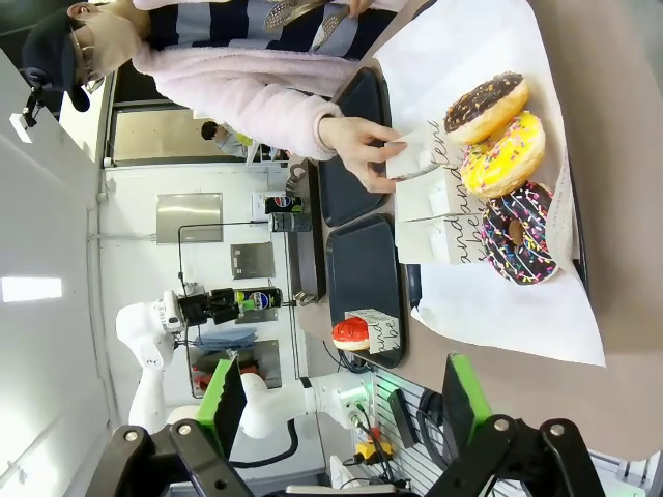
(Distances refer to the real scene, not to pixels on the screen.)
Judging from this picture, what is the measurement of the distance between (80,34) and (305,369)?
157.20 inches

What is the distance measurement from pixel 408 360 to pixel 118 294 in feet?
12.44

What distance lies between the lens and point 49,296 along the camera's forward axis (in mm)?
2491

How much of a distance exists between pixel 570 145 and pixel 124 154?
4.29m

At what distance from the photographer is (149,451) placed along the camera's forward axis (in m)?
0.08

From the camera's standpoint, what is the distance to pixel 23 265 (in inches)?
85.39

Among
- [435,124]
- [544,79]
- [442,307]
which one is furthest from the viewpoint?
[442,307]

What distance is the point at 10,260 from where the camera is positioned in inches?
79.31

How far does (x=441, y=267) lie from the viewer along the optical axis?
1.513 ft

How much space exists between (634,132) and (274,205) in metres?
0.95

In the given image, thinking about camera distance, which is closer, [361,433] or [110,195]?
[361,433]

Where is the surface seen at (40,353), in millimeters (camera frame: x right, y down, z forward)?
(-2297, 771, 2248)

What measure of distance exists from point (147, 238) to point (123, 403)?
1835 mm

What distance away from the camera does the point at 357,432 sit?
1062 mm

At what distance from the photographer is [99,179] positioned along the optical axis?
353.0 centimetres

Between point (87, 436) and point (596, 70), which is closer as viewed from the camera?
point (596, 70)

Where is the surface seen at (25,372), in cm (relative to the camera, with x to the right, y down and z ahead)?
(-225.8, 85.7, 199.4)

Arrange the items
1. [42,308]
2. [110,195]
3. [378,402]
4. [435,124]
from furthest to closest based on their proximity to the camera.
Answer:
[110,195]
[42,308]
[378,402]
[435,124]

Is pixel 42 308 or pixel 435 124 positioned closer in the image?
pixel 435 124

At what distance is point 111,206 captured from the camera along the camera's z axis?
139.38 inches

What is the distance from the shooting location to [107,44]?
1.745ft

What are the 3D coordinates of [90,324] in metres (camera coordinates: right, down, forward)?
(-2.403, 0.684, 3.151)

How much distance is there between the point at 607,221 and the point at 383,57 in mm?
408
